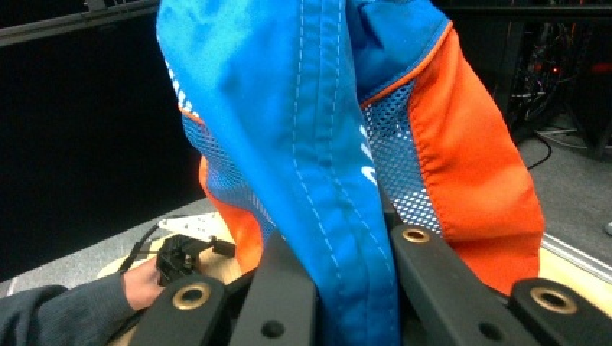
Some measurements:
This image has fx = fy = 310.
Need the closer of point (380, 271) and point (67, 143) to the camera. point (380, 271)
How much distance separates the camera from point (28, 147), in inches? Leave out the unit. 40.0
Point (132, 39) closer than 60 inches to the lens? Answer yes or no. yes
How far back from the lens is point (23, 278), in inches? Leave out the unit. 50.1
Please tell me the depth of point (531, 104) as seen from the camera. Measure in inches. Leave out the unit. 65.4
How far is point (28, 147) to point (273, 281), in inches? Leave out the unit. 51.8
